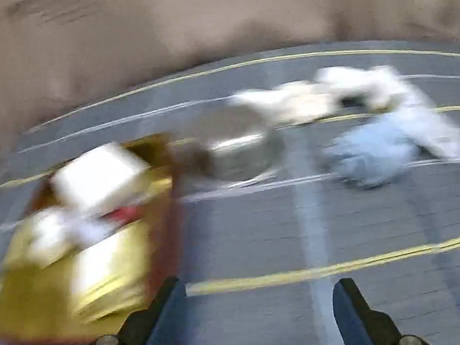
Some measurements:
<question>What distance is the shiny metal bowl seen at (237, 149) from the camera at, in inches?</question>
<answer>12.7 inches</answer>
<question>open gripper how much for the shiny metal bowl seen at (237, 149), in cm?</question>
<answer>10.2 centimeters</answer>
